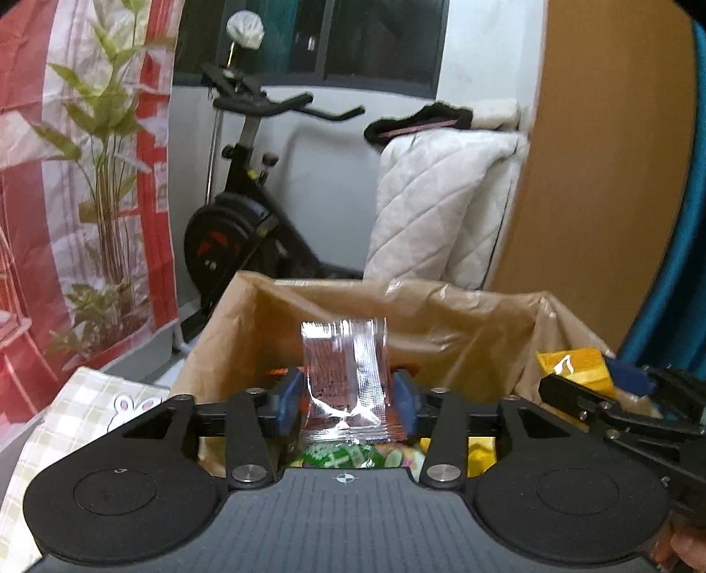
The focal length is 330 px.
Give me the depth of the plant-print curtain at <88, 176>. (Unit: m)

0.56 m

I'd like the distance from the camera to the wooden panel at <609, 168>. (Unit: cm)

38 cm

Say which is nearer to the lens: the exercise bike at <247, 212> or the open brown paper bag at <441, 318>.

The open brown paper bag

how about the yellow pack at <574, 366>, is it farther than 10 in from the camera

No

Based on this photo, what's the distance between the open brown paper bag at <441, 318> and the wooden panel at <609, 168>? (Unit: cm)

41 cm

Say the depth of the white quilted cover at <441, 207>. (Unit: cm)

63 cm

